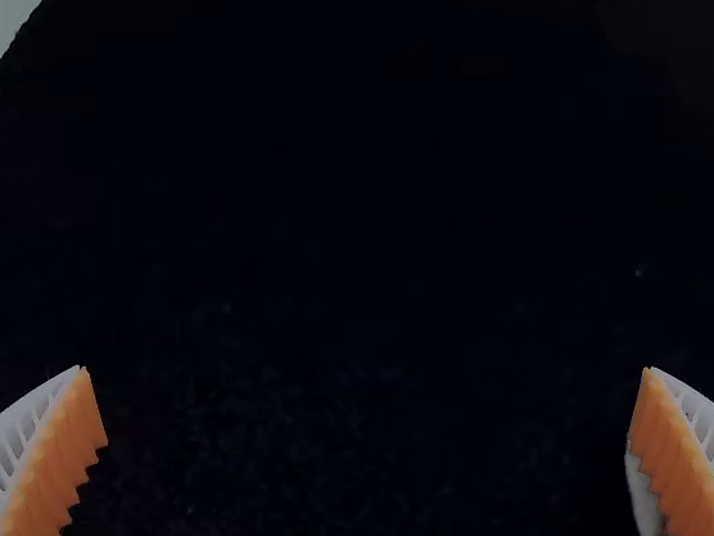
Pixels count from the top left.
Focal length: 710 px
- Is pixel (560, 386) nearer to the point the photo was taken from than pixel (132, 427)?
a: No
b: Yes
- a: No
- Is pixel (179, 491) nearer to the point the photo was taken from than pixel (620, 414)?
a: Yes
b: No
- a: Yes
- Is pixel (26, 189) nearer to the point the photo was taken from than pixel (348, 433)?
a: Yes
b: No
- b: No
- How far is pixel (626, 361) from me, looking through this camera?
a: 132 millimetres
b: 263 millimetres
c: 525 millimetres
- b: 263 millimetres
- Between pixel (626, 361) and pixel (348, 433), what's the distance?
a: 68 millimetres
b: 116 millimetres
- b: 116 millimetres
